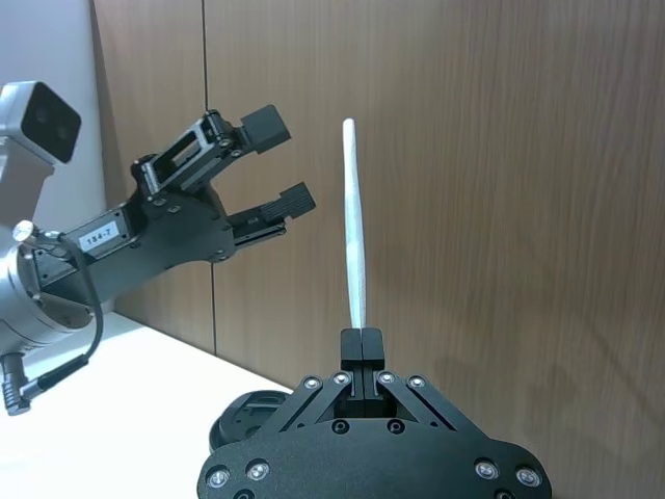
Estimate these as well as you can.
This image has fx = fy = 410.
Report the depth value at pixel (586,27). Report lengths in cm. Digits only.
32.6
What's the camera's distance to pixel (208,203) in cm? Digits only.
20.9
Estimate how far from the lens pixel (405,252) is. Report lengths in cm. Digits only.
45.5
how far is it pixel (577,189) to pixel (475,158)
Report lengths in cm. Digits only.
9.3
